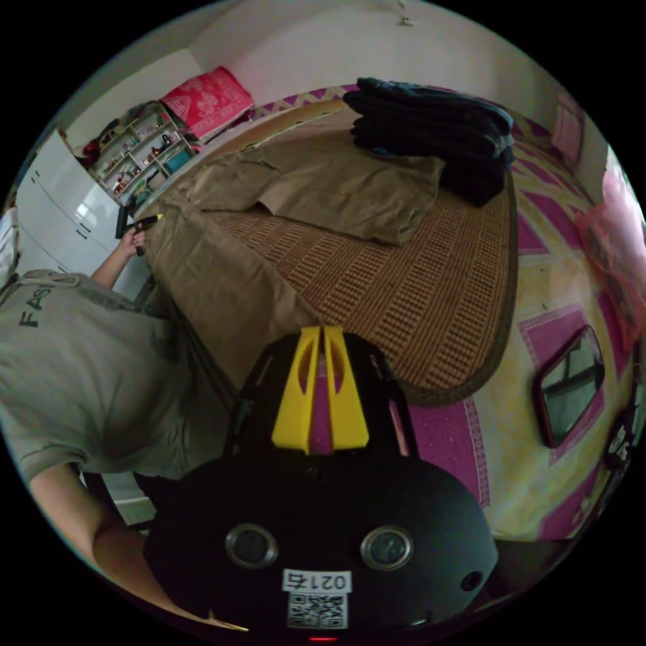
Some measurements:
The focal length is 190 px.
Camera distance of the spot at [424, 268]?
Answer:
roughly 18.4 centimeters
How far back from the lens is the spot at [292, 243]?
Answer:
roughly 24.7 centimeters
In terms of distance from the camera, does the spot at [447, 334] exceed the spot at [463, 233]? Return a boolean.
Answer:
false
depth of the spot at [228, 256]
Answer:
roughly 26.9 centimeters
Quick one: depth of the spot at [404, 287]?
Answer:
roughly 18.3 centimeters
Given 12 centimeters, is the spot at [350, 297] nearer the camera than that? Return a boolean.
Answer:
false
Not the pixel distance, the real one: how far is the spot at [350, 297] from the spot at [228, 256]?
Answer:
roughly 21.3 centimeters
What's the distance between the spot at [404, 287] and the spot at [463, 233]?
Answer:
roughly 12.3 centimeters
